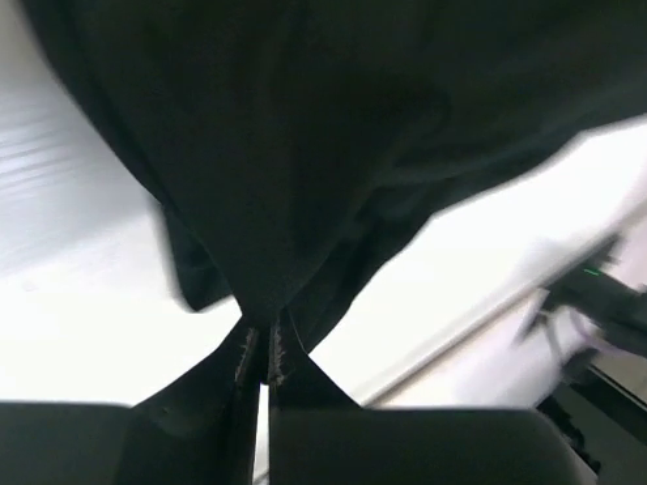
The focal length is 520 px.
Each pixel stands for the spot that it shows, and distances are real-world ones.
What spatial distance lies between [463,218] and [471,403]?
458 millimetres

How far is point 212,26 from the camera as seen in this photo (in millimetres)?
174

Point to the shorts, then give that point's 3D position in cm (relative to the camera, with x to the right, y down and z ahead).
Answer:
(301, 133), at (-1.0, -4.6, 22.1)

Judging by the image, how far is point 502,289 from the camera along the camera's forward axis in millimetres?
559

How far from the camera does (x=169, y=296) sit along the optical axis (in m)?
0.24

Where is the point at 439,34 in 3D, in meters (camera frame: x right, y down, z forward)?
(0.054, -0.096, 0.244)

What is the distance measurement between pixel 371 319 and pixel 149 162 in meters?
0.25

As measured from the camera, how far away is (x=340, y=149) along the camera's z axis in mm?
236

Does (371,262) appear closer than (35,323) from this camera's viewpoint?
No

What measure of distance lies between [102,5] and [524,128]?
9.68 inches

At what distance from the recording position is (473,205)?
15.53 inches

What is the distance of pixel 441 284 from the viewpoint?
44.1 centimetres

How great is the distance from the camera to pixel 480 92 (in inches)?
10.84

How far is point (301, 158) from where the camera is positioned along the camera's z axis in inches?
8.86

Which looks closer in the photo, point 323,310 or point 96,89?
point 96,89

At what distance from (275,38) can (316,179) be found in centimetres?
6.5

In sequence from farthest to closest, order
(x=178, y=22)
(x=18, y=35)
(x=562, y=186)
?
(x=562, y=186)
(x=178, y=22)
(x=18, y=35)

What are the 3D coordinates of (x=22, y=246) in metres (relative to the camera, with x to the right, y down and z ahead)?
(-0.108, 0.001, 0.176)
